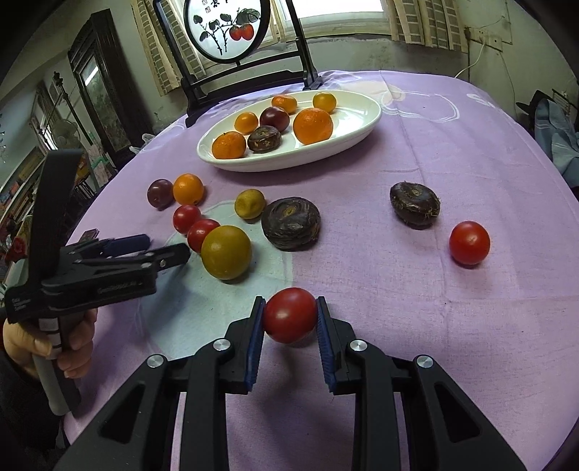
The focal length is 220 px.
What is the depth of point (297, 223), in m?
0.15
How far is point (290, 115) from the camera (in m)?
0.33
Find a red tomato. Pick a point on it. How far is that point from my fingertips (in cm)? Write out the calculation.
Where the fingertips would meet: at (292, 308), depth ≈ 12.9 cm
Red tomato: at (289, 314), depth ≈ 10.3 cm
Forward = object depth - fingertip depth = 10.3 - 12.9 = -2.6 cm
Right of the fingertips ≈ -0.2 cm
Down from the fingertips ≈ -0.4 cm
Straight-line distance = √(forward² + right² + down²) = √((-2.6)² + (-0.2)² + (-0.4)²) = 2.6 cm
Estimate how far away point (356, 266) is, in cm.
14.5
